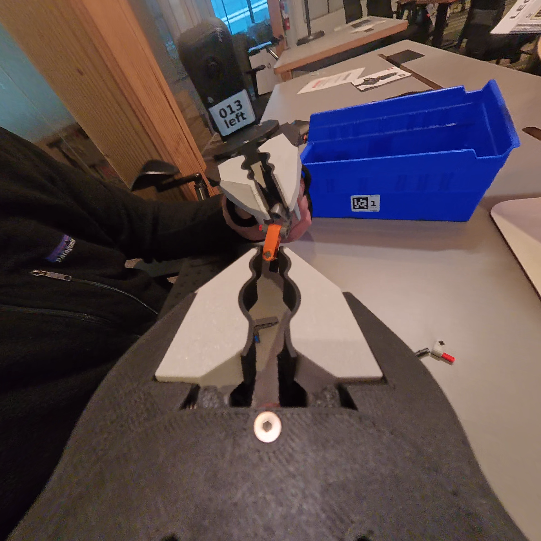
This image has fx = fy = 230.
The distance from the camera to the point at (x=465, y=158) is twenty-five centimetres.
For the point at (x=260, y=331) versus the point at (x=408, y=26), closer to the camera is the point at (x=260, y=331).
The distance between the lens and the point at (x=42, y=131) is two hundred centimetres.
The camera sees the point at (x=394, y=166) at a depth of twenty-eight centimetres.
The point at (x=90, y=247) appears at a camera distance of twenty-nine centimetres.
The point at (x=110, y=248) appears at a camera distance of thirty-three centimetres.
